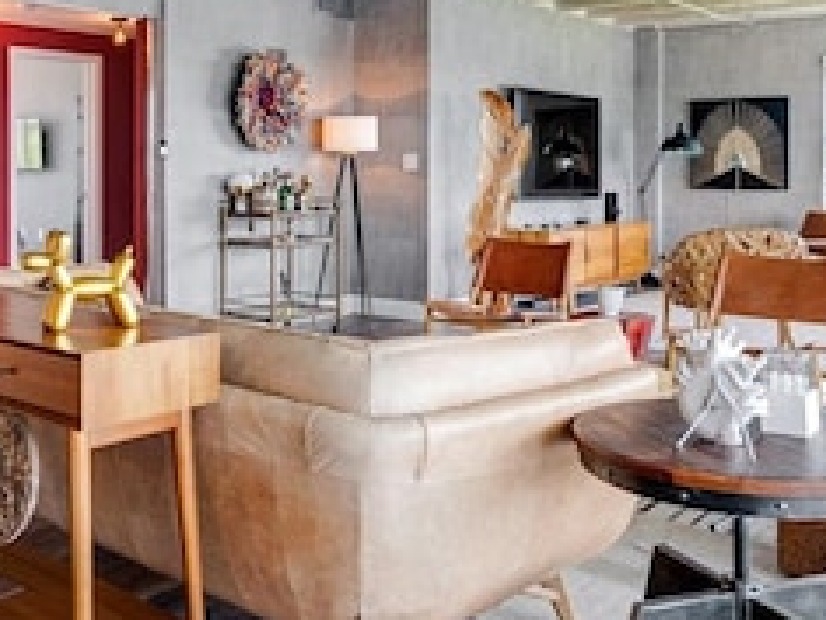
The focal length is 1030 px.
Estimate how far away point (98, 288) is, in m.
2.205
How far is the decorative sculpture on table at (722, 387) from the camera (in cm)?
200.8
